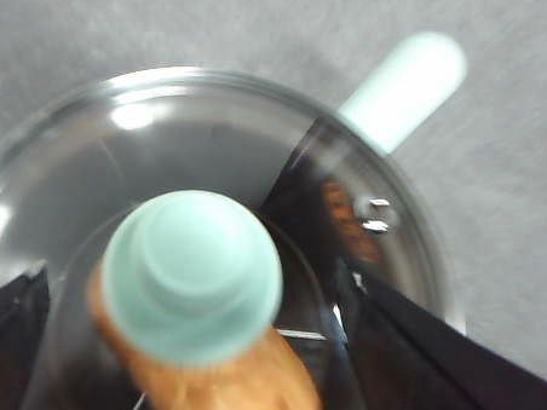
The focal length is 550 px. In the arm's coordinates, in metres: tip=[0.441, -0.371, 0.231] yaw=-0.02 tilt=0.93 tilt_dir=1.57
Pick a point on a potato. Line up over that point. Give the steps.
Potato: at (216, 391)
Where the gripper would land: (198, 289)
Gap right in the image ≈ 0.004 m
Gap up in the image ≈ -0.014 m
Image right, in the arm's axes = (cos(yaw), sin(yaw)) = (cos(-0.02), sin(-0.02)) = (1.000, -0.020)
Image up, in the arm's axes = (-sin(yaw), cos(yaw)) = (0.020, 1.000)
Move = gap right × image right + gap up × image up = 0.004 × (1.000, -0.020) + (-0.014) × (0.020, 1.000) = (0.004, -0.014) m
Goal = tip + move = (0.441, -0.371) + (0.004, -0.014) = (0.445, -0.385) m
Distance to move = √(0.004² + (-0.014)²) = 0.015 m
Already lined up (within 0.02 m)? 0.015 < 0.02, so yes
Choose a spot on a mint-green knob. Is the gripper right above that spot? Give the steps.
Mint-green knob: at (193, 276)
Where the gripper would land: (198, 289)
Gap right in the image ≈ -0.001 m
Gap up in the image ≈ 0.003 m
Image right, in the arm's axes = (cos(yaw), sin(yaw)) = (cos(-0.02), sin(-0.02)) = (1.000, -0.020)
Image up, in the arm's axes = (-sin(yaw), cos(yaw)) = (0.020, 1.000)
Move = gap right × image right + gap up × image up = -0.001 × (1.000, -0.020) + 0.003 × (0.020, 1.000) = (-0.001, 0.003) m
Goal = tip + move = (0.441, -0.371) + (-0.001, 0.003) = (0.440, -0.368) m
Distance to move = √((-0.001)² + 0.003²) = 0.003 m
Lined up (within 0.02 m)? 0.003 < 0.02, so yes
